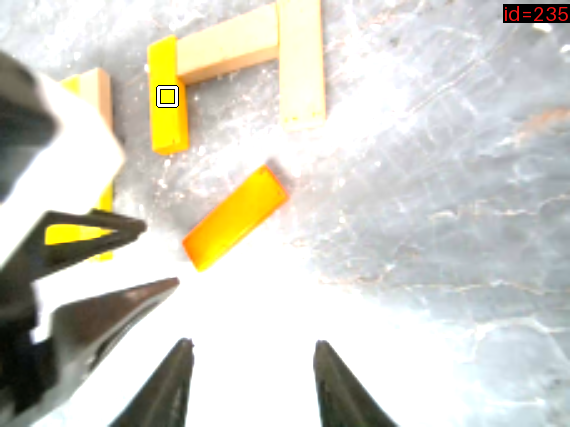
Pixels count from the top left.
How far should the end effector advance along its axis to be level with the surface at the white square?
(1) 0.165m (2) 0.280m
1

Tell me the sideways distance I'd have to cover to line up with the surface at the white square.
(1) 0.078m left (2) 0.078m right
1

